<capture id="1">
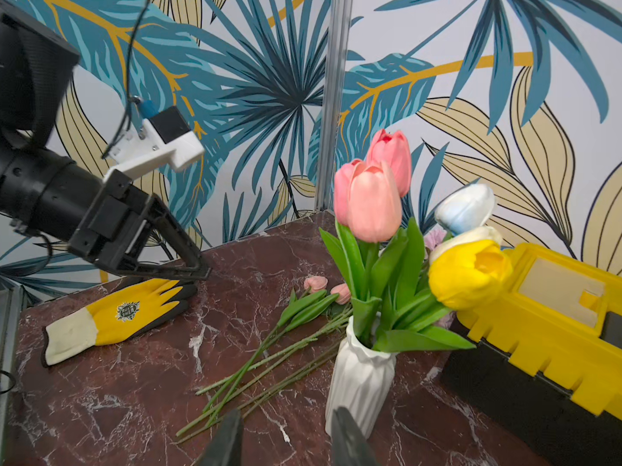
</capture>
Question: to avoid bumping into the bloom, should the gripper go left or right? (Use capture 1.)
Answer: Left.

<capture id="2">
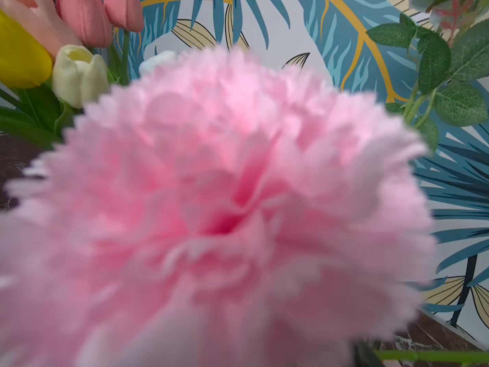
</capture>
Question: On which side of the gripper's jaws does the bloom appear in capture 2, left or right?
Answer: Left.

